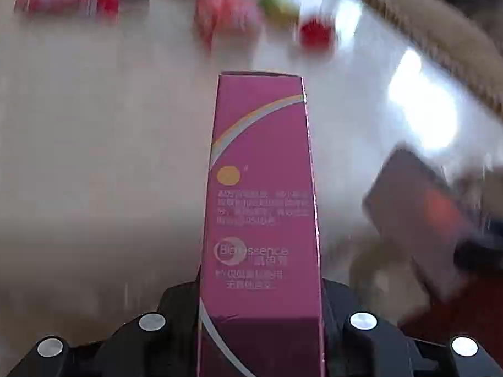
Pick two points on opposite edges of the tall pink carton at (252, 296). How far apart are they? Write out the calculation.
Physical size ~ 2.7 cm
Edge pixels: (198, 296), (321, 297)
Size in pixels = sqrt((321 - 198)**2 + (297 - 296)**2) = 123 px
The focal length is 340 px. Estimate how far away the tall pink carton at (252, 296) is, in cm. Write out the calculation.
Distance from the camera = focal length * physical size / size in pixels = 340 * 2.7 / 123 = 7.5 cm
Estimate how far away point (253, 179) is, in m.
0.087
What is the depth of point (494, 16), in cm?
107.5
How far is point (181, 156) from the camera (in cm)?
20.6
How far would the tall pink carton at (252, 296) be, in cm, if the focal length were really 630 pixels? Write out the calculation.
Distance from the camera = focal length * physical size / size in pixels = 630 * 2.7 / 123 = 13.8 cm
